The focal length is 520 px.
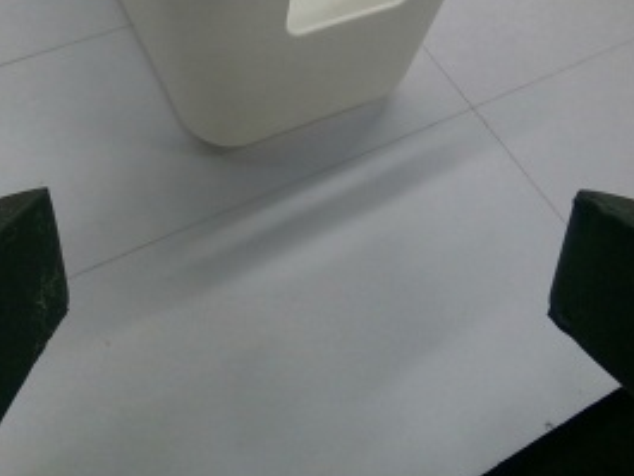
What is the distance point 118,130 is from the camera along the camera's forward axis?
18.1 cm

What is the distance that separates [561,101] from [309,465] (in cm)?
17.1

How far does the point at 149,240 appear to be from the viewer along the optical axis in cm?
16.5

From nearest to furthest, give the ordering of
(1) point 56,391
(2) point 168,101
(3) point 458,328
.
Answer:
(1) point 56,391, (3) point 458,328, (2) point 168,101

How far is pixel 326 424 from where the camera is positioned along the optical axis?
0.488 feet

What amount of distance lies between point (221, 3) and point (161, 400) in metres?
0.106

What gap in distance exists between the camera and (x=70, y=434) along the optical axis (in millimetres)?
137

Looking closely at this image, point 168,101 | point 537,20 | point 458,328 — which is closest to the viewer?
point 458,328

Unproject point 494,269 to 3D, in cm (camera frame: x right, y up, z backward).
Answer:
(5.9, -1.1, -17.9)

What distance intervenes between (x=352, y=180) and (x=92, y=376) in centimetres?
10.7

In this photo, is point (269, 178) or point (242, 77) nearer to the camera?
point (242, 77)

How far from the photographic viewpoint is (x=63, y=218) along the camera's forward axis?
0.164 metres

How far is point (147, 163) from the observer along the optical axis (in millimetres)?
177

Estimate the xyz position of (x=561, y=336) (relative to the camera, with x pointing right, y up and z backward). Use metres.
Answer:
(0.078, -0.032, -0.172)

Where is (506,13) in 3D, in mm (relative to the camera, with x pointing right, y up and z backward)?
(82, 98, -236)

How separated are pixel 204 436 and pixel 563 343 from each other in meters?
0.116

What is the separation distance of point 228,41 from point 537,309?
127 mm

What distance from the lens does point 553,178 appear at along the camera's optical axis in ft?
0.654

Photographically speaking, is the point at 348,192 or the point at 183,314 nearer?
the point at 183,314

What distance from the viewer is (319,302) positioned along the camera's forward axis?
0.165 meters

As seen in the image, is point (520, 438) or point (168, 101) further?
point (168, 101)

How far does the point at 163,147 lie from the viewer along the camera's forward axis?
18.1 centimetres

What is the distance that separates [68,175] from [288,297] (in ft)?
0.281
